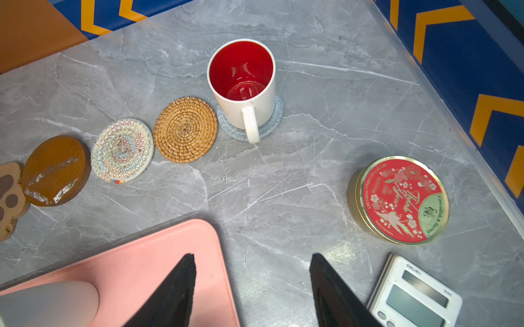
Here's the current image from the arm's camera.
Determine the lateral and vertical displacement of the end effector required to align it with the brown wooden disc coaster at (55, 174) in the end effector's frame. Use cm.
left 31.7 centimetres and down 6.6 centimetres

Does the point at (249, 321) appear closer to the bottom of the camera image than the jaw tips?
yes

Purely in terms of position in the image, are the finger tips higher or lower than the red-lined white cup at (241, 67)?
lower

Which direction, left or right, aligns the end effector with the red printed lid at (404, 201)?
right

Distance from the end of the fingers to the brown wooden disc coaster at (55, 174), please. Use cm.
37.8 centimetres

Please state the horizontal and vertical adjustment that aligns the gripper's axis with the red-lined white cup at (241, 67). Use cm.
left 1.7 centimetres and up 7.8 centimetres

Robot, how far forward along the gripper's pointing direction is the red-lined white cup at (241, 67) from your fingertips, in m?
0.228 metres

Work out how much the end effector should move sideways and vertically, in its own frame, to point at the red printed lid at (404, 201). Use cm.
right 17.8 centimetres and down 5.2 centimetres

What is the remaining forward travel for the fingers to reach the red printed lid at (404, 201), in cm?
10.8 centimetres

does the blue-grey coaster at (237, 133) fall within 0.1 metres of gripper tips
no

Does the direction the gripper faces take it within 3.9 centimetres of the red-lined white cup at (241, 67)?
no

